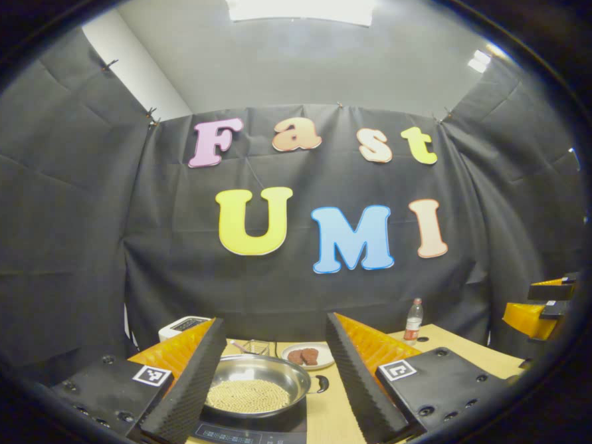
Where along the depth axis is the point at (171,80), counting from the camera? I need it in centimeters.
Approx. 194.9 cm.
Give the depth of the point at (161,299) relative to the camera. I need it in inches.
Approx. 32.7 in.
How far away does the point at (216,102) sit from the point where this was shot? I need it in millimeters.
Approx. 2563 mm.
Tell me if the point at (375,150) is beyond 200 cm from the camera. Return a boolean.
False
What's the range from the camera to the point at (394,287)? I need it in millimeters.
Approx. 851 mm.
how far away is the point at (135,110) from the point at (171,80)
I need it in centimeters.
Approx. 181.1 cm.
